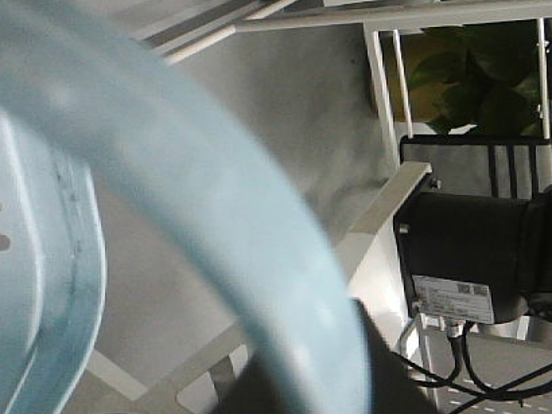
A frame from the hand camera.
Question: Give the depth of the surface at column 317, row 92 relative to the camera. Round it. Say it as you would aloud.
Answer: One hundred seventy-six centimetres.

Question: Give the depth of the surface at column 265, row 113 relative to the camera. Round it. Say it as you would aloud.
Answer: One hundred fifty-eight centimetres.

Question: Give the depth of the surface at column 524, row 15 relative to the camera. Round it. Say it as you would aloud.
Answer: Ninety-seven centimetres.

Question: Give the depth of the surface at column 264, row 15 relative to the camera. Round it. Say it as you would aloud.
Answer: One hundred forty-seven centimetres.

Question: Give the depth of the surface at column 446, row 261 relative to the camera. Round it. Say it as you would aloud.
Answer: Forty-eight centimetres.

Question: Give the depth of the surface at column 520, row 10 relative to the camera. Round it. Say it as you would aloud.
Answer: Ninety-six centimetres.

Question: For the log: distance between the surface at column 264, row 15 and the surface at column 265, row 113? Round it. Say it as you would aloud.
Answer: Twenty-three centimetres.

